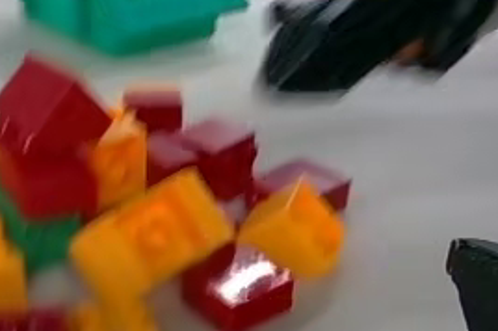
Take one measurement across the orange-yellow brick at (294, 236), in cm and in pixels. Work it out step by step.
Real size ≈ 3.0 cm
Edges: (278, 262), (320, 196)
Apparent size = √((320 - 278)² + (262 - 196)²) = 78 px
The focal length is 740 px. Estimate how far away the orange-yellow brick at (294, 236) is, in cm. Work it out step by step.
Distance = focal length · real size / apparent size = 740 · 3.0 / 78 = 28.5 cm
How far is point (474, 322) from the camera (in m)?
0.097
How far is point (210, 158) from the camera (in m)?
0.310
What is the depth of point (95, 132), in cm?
28.2
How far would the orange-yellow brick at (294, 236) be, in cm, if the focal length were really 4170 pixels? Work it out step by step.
Distance = focal length · real size / apparent size = 4170 · 3.0 / 78 = 160.4 cm
